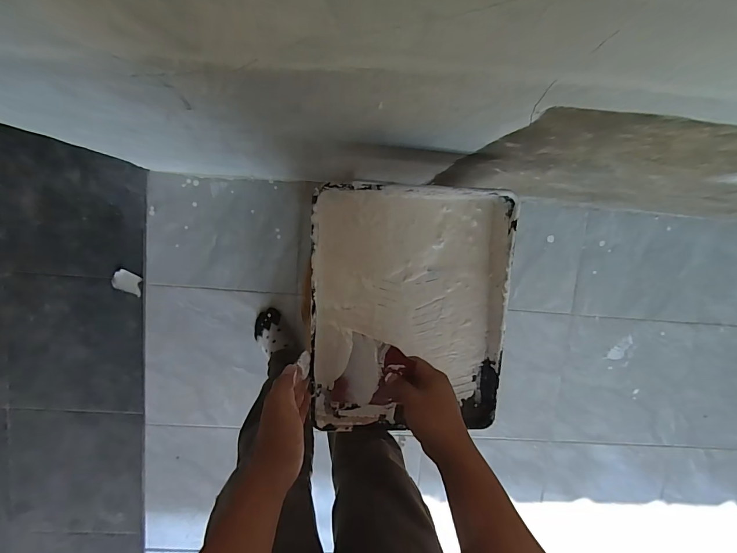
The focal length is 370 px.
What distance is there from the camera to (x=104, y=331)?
1.004 metres

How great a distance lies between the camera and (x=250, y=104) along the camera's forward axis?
359 millimetres

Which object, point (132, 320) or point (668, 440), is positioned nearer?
point (132, 320)

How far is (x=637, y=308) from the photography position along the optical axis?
1041 mm

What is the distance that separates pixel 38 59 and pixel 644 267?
1.280 meters

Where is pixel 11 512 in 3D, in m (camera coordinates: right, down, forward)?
(-1.036, 0.683, 1.067)

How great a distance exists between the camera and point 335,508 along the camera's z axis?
2.076 feet

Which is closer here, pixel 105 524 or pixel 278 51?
pixel 278 51

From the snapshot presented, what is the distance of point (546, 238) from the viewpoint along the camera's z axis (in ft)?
3.308

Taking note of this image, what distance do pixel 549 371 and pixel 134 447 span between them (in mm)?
1229

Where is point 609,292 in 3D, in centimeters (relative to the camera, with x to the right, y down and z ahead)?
(68.1, 4.5, 104.2)

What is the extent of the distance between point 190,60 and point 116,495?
1.335m

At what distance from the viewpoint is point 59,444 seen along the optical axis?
106.0 cm

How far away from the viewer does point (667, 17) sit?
170mm

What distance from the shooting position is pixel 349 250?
1.756 feet

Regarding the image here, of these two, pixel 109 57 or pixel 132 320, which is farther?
pixel 132 320

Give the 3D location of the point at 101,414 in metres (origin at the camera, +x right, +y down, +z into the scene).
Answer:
(-0.758, 0.391, 1.043)

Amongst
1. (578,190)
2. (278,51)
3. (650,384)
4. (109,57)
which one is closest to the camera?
(278,51)

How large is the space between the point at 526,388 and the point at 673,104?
3.113ft

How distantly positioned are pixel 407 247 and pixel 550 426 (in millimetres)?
880

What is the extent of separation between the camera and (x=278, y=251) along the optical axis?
3.206ft

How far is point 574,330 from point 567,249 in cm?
23.8

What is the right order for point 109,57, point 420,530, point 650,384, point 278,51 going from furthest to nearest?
point 650,384 > point 420,530 > point 109,57 > point 278,51
